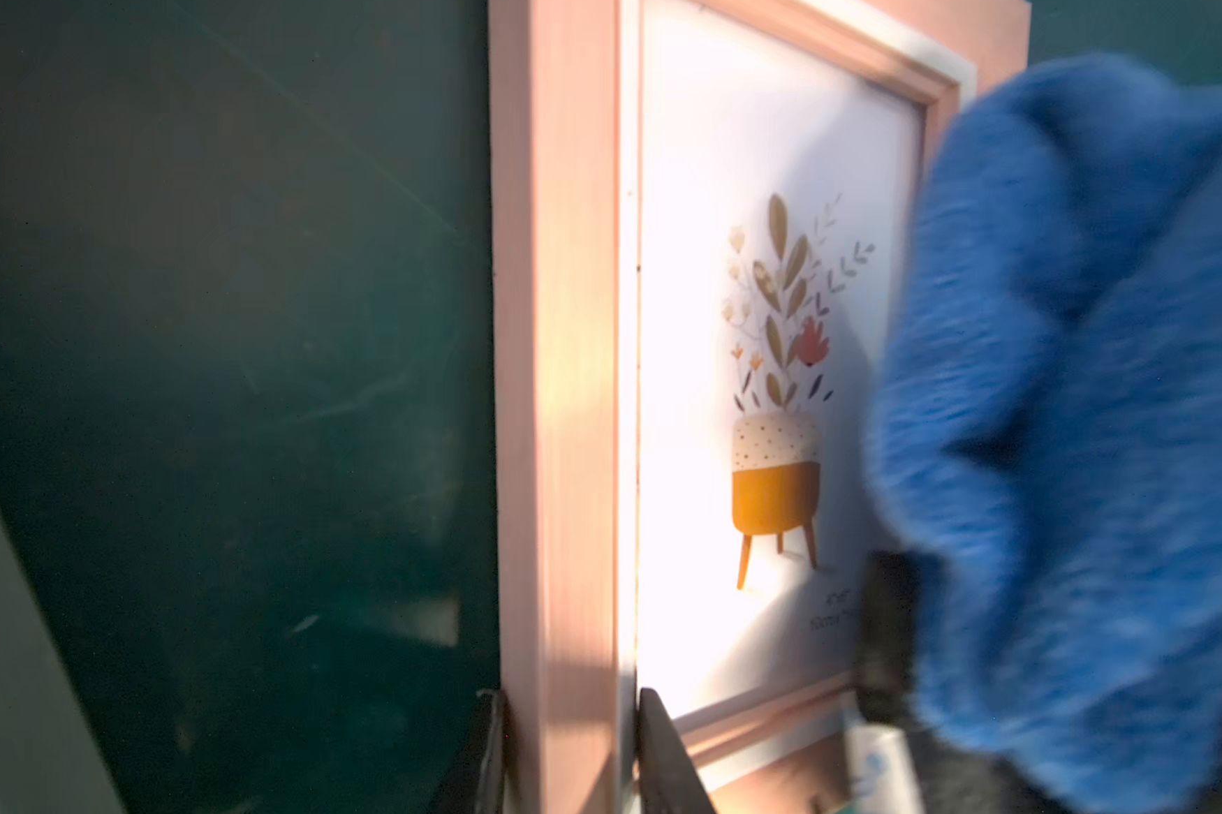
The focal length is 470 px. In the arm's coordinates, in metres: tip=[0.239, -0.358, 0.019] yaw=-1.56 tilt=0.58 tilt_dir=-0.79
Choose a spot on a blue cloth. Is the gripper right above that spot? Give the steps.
Blue cloth: pixel (1058, 440)
Going straight down, the gripper lands at: (571, 677)
Gap right in the picture ≈ 0.053 m
Gap up in the picture ≈ 0.049 m
Picture right, in the arm's axes = (cos(yaw), sin(yaw)) = (cos(-1.56), sin(-1.56)) = (0.011, -1.000)
Picture up, in the arm's axes = (-sin(yaw), cos(yaw)) = (1.000, 0.011)
Move = gap right · picture right + gap up · picture up = 0.053 · (0.011, -1.000) + 0.049 · (1.000, 0.011) = (0.050, -0.052) m
Goal = tip + move = (0.239, -0.358) + (0.050, -0.052) = (0.289, -0.410) m
Length of the move = √(0.050² + (-0.052)²) = 0.072 m
Lined up (within 0.02 m)? 0.072 ≥ 0.02, so no
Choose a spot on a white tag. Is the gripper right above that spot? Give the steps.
White tag: pixel (885, 792)
Going straight down, the gripper lands at: (571, 677)
Gap right in the picture ≈ 0.069 m
Gap up in the picture ≈ -0.031 m
Picture right, in the arm's axes = (cos(yaw), sin(yaw)) = (cos(-1.56), sin(-1.56)) = (0.011, -1.000)
Picture up, in the arm's axes = (-sin(yaw), cos(yaw)) = (1.000, 0.011)
Move = gap right · picture right + gap up · picture up = 0.069 · (0.011, -1.000) + (-0.031) · (1.000, 0.011) = (-0.030, -0.069) m
Goal = tip + move = (0.239, -0.358) + (-0.030, -0.069) = (0.209, -0.427) m
Length of the move = √((-0.030)² + (-0.069)²) = 0.075 m
Lined up (within 0.02 m)? 0.075 ≥ 0.02, so no
